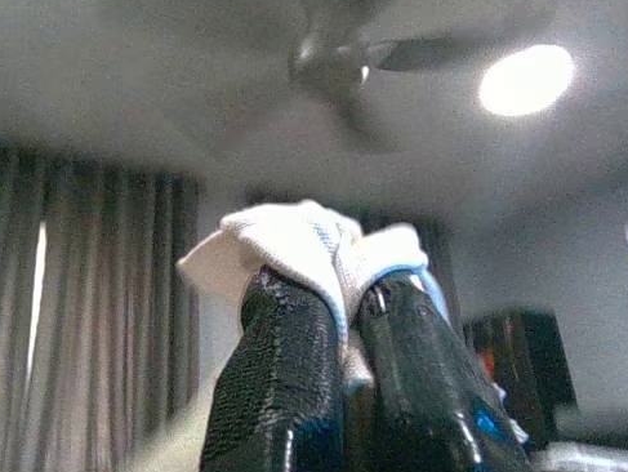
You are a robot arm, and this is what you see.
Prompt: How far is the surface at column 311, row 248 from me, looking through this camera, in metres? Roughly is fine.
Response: 0.08 metres

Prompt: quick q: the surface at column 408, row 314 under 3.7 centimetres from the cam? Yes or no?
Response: no

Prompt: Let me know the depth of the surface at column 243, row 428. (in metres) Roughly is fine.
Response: 0.06 metres

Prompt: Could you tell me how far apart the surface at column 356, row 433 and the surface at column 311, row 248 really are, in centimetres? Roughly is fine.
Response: 3 centimetres

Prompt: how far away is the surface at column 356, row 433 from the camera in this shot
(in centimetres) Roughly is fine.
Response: 7 centimetres

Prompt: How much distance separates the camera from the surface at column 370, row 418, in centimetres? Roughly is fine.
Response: 7 centimetres

